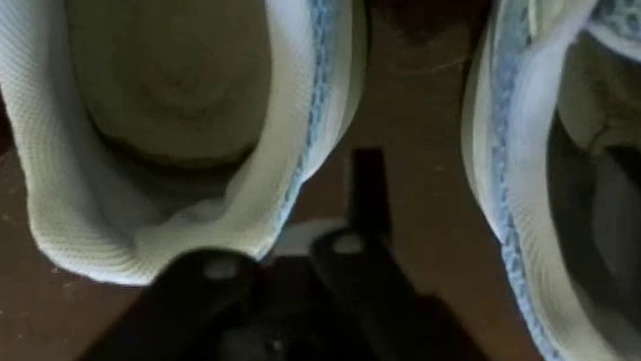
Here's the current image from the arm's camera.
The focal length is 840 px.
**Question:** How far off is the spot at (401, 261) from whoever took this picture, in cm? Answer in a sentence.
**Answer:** Relative to the camera, the spot at (401, 261) sits at a depth of 29.1 cm.

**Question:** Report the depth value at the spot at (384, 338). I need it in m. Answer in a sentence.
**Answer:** The z-distance from the camera to the spot at (384, 338) is 0.097 m.

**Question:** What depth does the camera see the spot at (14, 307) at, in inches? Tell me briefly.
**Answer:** The spot at (14, 307) is at a depth of 12.6 in.

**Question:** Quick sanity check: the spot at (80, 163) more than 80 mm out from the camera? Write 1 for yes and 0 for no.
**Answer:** 1

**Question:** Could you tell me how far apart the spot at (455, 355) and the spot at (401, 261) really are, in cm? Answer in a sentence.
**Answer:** The vector from the spot at (455, 355) to the spot at (401, 261) has a length of 19.7 cm.

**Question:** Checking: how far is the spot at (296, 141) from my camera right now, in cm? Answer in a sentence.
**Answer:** The range from the camera to the spot at (296, 141) is 17.1 cm.

